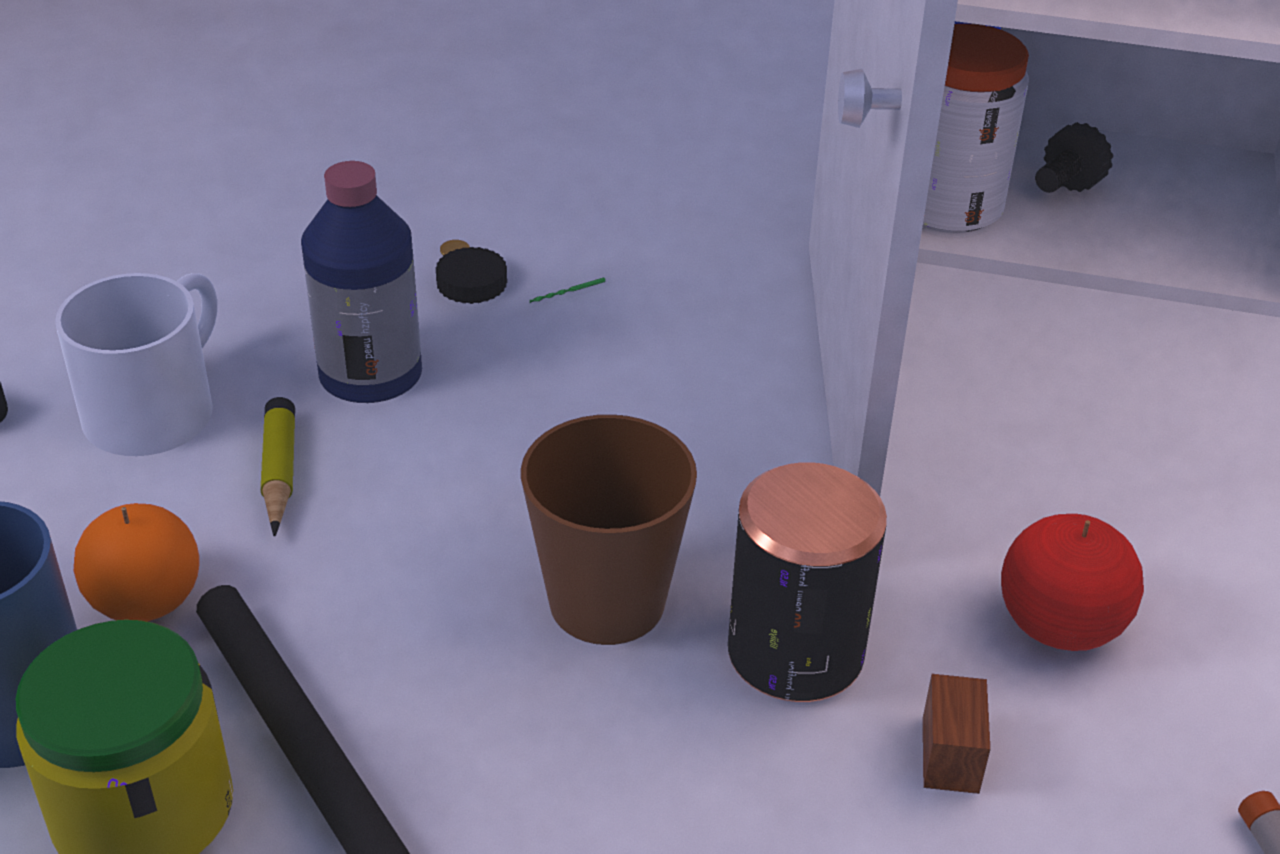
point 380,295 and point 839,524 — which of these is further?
point 380,295

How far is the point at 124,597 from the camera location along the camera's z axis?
2.896 ft

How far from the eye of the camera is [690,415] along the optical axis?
106.2 cm

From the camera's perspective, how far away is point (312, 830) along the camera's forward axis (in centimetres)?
81.8

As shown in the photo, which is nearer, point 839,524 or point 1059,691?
point 839,524

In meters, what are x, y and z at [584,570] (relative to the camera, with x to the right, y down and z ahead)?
(-0.029, 0.074, 0.866)

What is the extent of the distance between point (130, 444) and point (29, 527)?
0.195 meters

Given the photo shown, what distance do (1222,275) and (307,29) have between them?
0.776 metres

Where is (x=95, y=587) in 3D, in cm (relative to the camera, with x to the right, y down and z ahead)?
(-28.6, 8.4, 88.3)

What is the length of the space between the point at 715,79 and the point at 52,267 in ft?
1.799

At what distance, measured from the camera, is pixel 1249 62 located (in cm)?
125.4

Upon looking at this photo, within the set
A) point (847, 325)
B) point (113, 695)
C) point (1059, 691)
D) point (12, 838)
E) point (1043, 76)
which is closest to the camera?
point (113, 695)

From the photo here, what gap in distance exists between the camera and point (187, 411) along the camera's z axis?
102.1cm

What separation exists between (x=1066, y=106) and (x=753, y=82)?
0.829 ft

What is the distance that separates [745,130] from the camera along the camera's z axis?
4.355 ft

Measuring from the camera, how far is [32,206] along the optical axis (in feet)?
4.017

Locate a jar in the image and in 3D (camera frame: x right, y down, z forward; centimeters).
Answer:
(977, 129), at (22.9, -20.2, 114.1)

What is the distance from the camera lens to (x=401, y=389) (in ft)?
3.505
